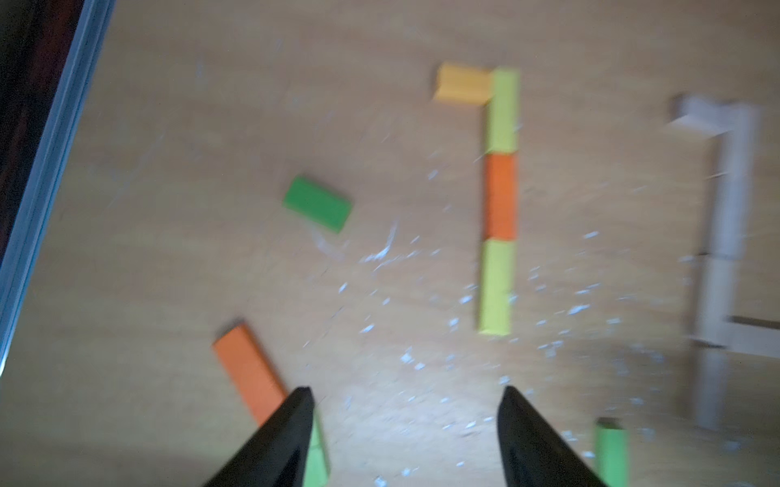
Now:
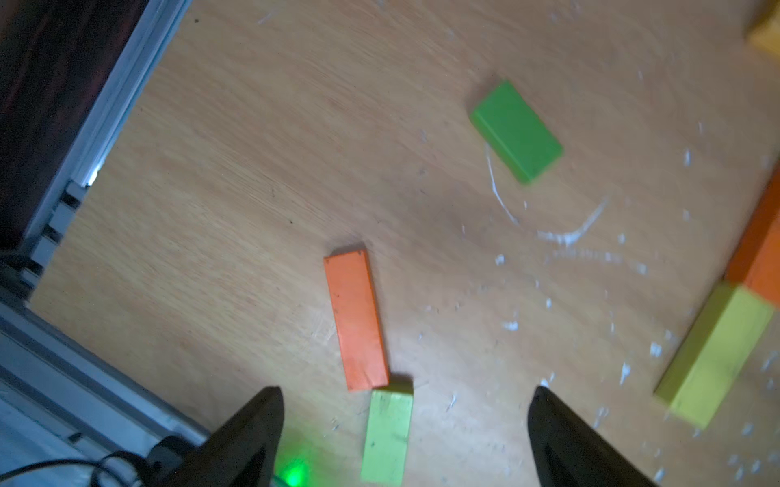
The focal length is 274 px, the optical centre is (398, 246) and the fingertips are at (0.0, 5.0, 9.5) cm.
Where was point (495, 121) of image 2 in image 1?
[299, 203]
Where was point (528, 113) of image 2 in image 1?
[318, 190]
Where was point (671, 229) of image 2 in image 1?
[442, 220]
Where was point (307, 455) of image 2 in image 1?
out of view
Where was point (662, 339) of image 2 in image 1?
[467, 290]
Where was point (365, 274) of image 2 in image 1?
[248, 341]
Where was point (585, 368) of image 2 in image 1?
[428, 333]
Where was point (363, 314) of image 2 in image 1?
[255, 370]
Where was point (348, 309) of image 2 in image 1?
[243, 372]
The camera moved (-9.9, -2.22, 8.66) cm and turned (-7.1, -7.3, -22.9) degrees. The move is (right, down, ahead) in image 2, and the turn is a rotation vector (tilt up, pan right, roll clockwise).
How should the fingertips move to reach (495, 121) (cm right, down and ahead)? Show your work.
Match in image 1: (299, 203)
Lens distortion: small
Without the rotation = (299, 203) rotated by (7.1, 7.3, 22.9) degrees = (364, 141)
Shift in x = 364 − 495 = -131 px
Pixels from centre = 364 − 398 = -34 px
Depth = (focal length × move right − pixels from centre × move ahead) / shift = (274 × (-9.9) − (-34) × 8.66) / (-131) = (-2712.6 − (-294.44)) / (-131) = -2418.16 / (-131) = 18.5 cm
Right of the camera ≈ 6.5 cm
Down from the camera ≈ -7.9 cm
From the fingertips = (right, down, depth) − fingertips = (6.5, -7.9, 18.5) − (0.0, 5.0, 9.5) = (6.5, -12.9, 9.0) cm
Would the fingertips close on that exact spot? no
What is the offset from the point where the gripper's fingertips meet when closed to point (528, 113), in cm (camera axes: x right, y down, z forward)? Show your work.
Match in image 1: (318, 190)
Lens distortion: small
Without the rotation = (318, 190) rotated by (7.1, 7.3, 22.9) degrees = (386, 135)
Shift in x = 386 − 528 = -142 px
Pixels from centre = 386 − 398 = -12 px
Depth = (focal length × move right − pixels from centre × move ahead) / shift = (274 × (-9.9) − (-12) × 8.66) / (-142) = (-2712.6 − (-103.92)) / (-142) = -2608.68 / (-142) = 18.4 cm
Right of the camera ≈ 8.7 cm
Down from the camera ≈ -8.4 cm
From the fingertips = (right, down, depth) − fingertips = (8.7, -8.4, 18.4) − (0.0, 5.0, 9.5) = (8.7, -13.4, 8.9) cm
Would the fingertips close on that exact spot? no
